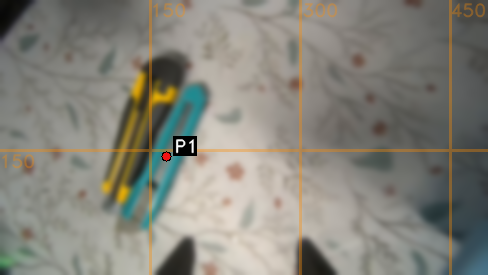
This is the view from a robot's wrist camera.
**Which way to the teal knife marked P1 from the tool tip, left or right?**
left

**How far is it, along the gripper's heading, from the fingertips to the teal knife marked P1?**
4.0 inches

